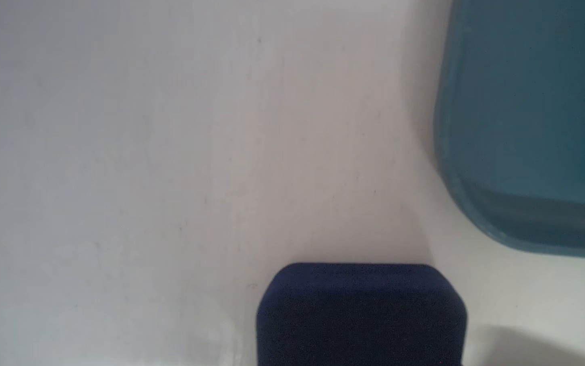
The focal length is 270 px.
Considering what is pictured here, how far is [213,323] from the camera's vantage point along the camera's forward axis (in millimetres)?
95

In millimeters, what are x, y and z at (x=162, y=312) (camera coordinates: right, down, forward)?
(-42, 41, 96)

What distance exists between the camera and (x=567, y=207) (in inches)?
2.77

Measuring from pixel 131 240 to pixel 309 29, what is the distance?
8.0 centimetres

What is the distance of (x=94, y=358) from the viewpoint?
0.330ft

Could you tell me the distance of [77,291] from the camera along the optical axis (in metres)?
0.10

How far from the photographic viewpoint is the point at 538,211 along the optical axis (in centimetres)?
7.1

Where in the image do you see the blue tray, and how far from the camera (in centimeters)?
(523, 83), 6.9 centimeters

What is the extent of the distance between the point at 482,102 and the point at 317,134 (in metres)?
0.05

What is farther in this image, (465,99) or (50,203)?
(50,203)

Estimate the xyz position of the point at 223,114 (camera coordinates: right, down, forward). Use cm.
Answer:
(-1.9, -1.8, 8.7)

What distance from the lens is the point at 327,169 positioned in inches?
3.35

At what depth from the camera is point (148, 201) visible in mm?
93

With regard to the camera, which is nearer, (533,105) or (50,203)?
(533,105)

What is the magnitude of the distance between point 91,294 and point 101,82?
0.06 m

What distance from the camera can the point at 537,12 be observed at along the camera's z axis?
0.219 feet

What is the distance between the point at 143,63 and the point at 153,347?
84mm
